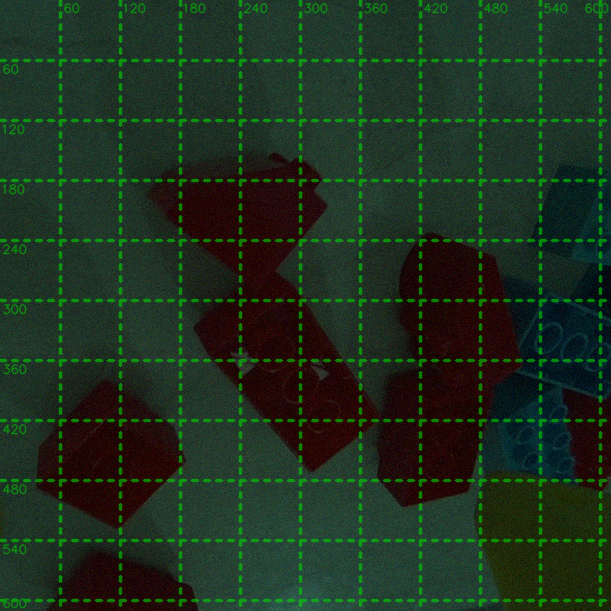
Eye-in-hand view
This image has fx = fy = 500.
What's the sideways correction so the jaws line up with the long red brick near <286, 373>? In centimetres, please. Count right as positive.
1.6

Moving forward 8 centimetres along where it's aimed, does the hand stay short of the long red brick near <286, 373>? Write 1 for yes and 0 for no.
0

